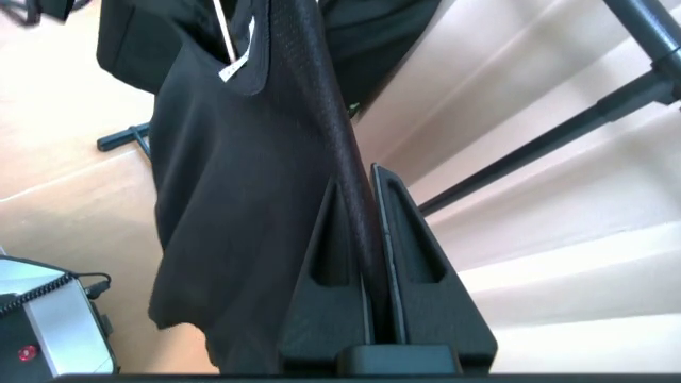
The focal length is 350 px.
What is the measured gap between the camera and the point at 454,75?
61.3cm

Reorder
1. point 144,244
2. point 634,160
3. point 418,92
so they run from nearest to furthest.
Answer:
point 634,160
point 418,92
point 144,244

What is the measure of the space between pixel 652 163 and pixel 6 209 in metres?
1.35

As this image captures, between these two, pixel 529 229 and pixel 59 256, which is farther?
pixel 59 256

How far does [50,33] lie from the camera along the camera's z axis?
1106mm

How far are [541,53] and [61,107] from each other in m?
1.26

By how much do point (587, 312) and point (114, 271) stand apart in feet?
3.64

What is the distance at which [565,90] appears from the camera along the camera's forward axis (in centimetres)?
47.2

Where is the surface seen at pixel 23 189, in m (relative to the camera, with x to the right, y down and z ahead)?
(-0.851, -0.005, 0.908)

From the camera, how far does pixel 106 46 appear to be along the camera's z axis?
0.55 metres

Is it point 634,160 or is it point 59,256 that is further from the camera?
point 59,256

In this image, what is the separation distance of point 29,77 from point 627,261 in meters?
1.53

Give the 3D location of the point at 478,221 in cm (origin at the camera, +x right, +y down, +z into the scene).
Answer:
(29.5, 6.4, 73.0)

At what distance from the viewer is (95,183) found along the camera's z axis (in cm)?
99.2

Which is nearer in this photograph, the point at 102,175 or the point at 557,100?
the point at 557,100

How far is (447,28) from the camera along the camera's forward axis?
541 millimetres

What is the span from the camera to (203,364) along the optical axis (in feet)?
3.15

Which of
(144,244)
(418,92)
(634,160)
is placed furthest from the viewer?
(144,244)

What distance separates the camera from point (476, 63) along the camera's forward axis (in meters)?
0.58

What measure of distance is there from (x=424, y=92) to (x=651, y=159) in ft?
1.18

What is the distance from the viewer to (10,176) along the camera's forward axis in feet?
2.97

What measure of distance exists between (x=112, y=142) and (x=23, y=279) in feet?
1.64

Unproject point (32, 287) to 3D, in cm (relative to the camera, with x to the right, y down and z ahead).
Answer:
(-62.2, 19.4, 68.2)
